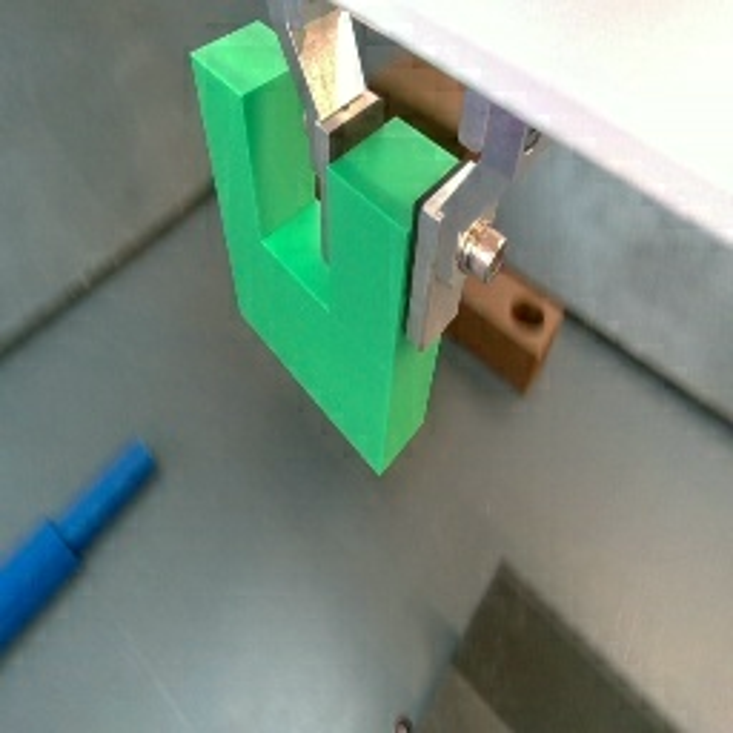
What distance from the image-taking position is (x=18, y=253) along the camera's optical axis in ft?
0.875

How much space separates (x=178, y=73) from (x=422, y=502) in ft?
0.930

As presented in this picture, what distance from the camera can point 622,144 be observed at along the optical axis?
0.064 metres

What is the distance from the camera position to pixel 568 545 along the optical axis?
0.711 feet

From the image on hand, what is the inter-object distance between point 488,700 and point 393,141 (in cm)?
16.4

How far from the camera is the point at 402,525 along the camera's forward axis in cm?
22.1

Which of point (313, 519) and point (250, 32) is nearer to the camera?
point (250, 32)

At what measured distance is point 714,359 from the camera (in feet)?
0.806

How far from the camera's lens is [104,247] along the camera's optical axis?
0.296 metres

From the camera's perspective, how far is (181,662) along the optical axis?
0.628 ft

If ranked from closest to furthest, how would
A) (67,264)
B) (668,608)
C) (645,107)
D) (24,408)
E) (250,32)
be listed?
(645,107) → (250,32) → (668,608) → (24,408) → (67,264)

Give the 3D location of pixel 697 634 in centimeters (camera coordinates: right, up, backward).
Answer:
(15.1, -8.9, -19.8)

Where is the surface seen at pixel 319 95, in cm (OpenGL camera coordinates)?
(-1.1, 6.0, -13.0)

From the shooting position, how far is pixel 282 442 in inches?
9.53

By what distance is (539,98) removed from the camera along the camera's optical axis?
0.229 feet

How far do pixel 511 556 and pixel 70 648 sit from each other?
201 mm

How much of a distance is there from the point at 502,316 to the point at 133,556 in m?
0.209

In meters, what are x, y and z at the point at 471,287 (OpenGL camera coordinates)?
(0.064, 0.035, -0.255)

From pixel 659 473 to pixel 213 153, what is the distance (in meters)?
0.251

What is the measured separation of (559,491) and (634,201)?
13.3 cm

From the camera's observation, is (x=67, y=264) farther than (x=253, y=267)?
Yes

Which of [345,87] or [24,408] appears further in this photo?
[24,408]

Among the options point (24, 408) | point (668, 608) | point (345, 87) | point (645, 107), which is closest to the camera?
point (645, 107)
